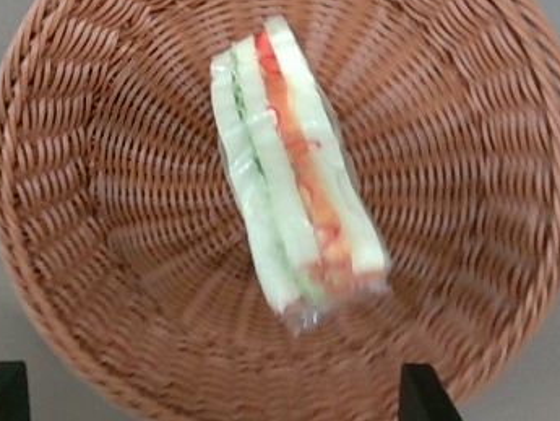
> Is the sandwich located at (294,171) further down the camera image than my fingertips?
no
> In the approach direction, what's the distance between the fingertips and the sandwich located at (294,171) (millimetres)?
101 mm
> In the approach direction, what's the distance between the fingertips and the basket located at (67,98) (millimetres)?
183 mm
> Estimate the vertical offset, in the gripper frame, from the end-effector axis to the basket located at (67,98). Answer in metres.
0.06 m up
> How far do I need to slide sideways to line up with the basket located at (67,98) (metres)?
0.09 m to the left
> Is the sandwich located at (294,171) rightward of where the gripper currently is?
yes
